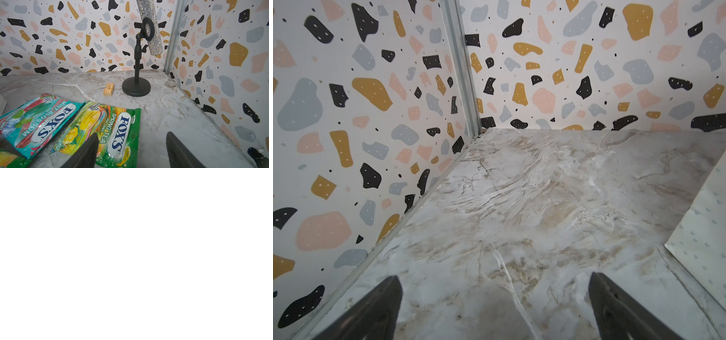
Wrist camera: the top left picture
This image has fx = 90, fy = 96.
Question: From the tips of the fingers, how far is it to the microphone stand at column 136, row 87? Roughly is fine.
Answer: 258 mm

